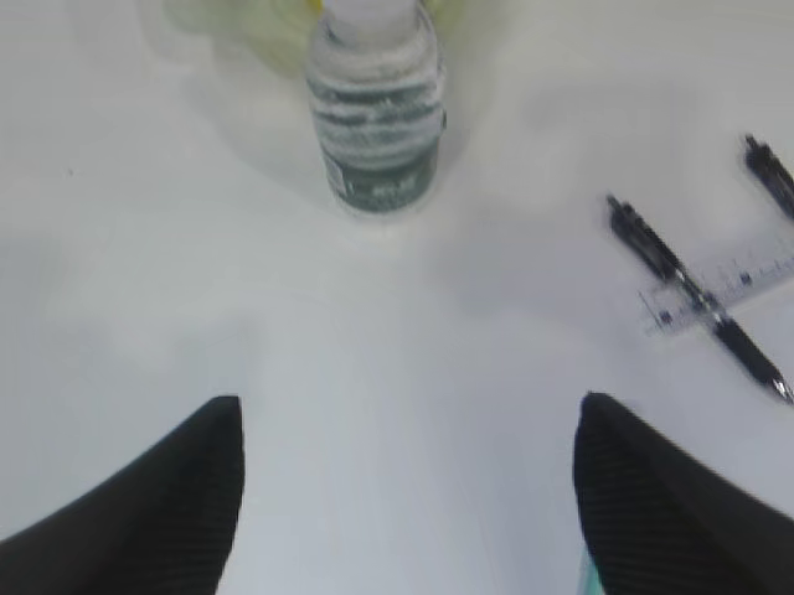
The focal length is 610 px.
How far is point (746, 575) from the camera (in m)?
0.07
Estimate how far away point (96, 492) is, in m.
0.08
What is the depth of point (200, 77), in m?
0.38
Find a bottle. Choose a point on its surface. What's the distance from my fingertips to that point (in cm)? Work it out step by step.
Where the fingertips would meet: at (408, 437), depth ≈ 12.0 cm
Bottle: at (376, 67), depth ≈ 21.8 cm
Ahead = object depth - fingertip depth = 21.8 - 12.0 = 9.8 cm
Right of the fingertips ≈ -1.0 cm
Down from the fingertips ≈ -10.6 cm
Distance = sqrt(ahead^2 + right^2 + down^2) = sqrt(9.8^2 + (-1.0)^2 + (-10.6)^2) = 14.5 cm
